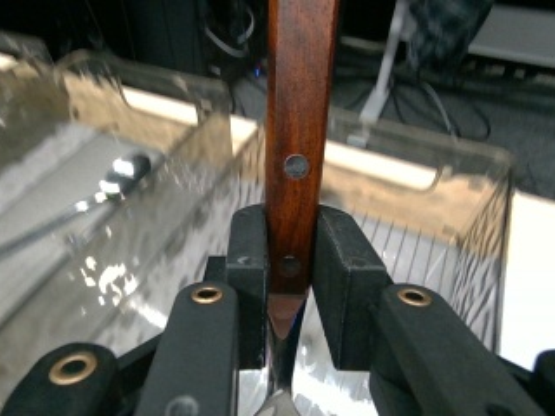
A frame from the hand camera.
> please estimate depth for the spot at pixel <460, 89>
~66.1 in
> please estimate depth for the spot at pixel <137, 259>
~9.3 in
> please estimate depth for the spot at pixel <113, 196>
~11.6 in
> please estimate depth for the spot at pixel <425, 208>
~11.1 in
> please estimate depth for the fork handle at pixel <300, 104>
~3.1 in
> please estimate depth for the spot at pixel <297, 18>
~2.9 in
